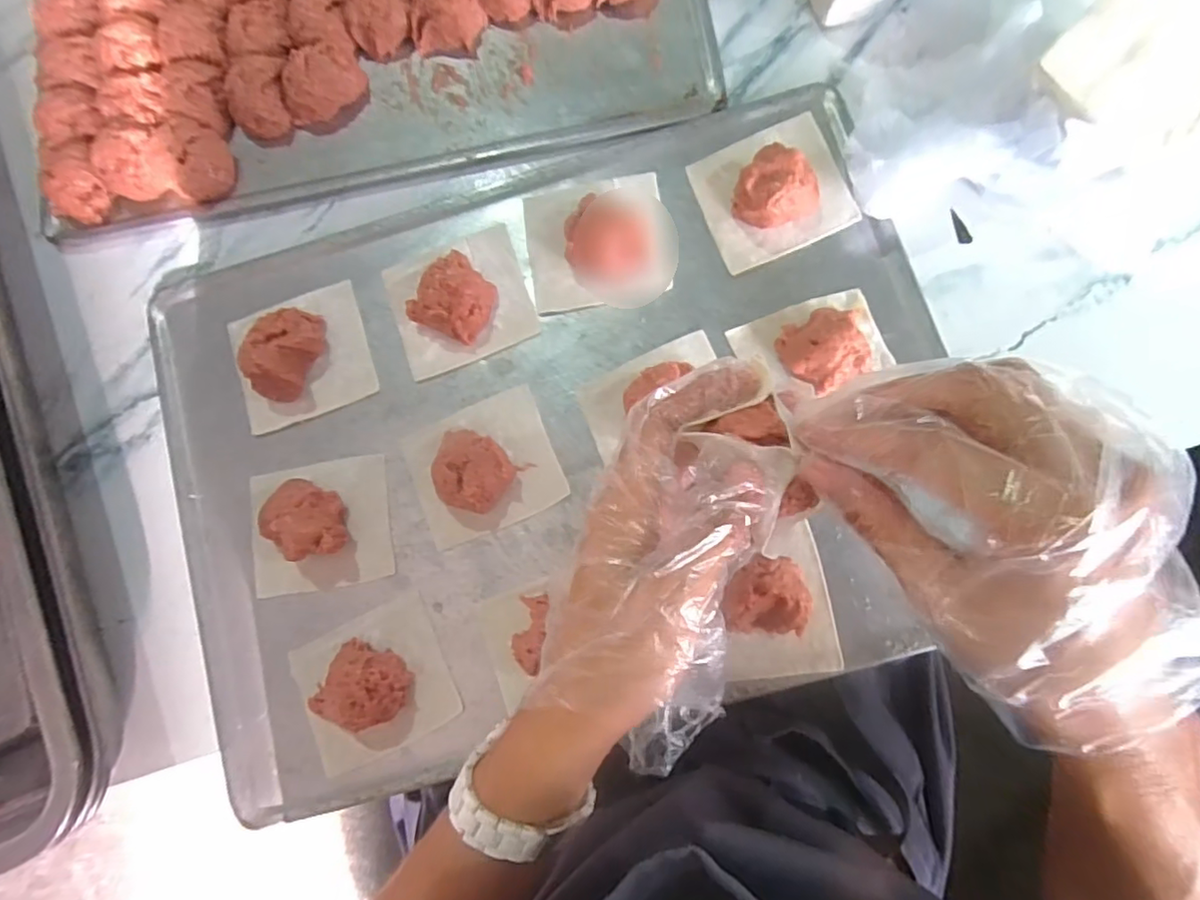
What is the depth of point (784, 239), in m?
0.325
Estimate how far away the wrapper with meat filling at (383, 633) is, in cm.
32.1
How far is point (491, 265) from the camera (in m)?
0.336
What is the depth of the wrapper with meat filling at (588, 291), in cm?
34.8
